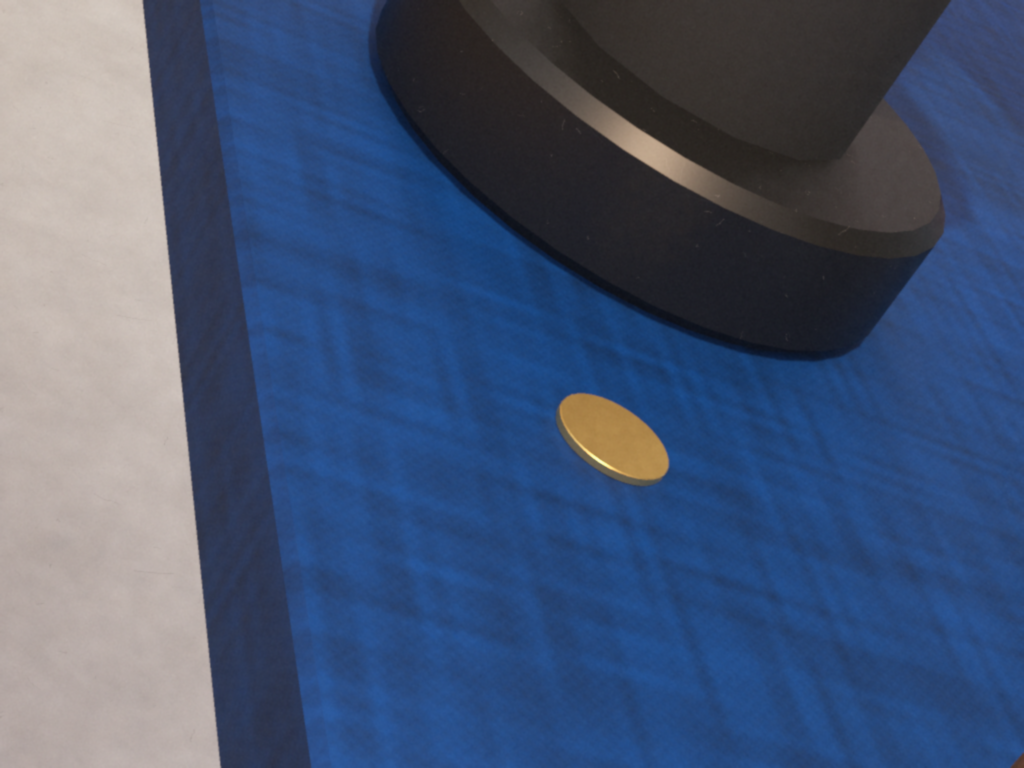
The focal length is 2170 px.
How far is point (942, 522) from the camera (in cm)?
45.8
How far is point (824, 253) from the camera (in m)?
0.46
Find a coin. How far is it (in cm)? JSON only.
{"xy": [612, 439], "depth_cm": 40.9}
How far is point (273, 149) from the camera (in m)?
0.44
